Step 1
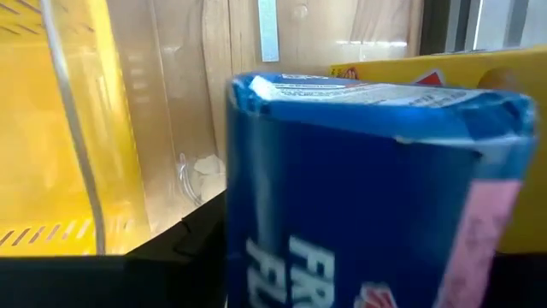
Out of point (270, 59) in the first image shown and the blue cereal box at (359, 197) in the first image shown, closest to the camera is the blue cereal box at (359, 197) in the first image shown.
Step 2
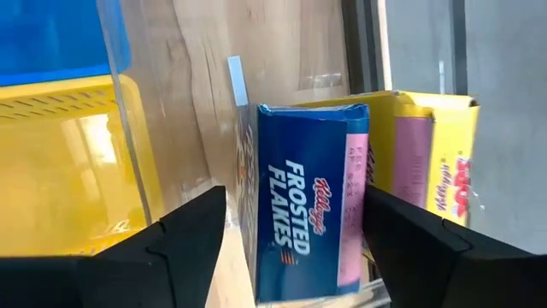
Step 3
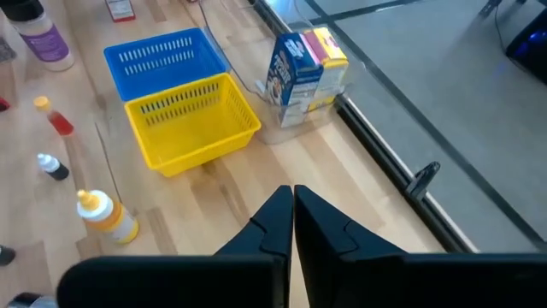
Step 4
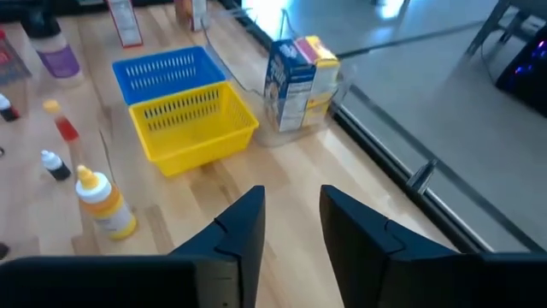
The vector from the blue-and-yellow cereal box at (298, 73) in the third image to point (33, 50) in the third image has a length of 41cm.
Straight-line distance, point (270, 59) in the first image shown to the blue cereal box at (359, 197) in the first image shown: 12cm.
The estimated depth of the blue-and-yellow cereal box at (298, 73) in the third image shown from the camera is 34cm.
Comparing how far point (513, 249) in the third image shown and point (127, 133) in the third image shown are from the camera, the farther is point (513, 249) in the third image shown.
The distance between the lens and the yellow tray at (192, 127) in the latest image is 45cm.
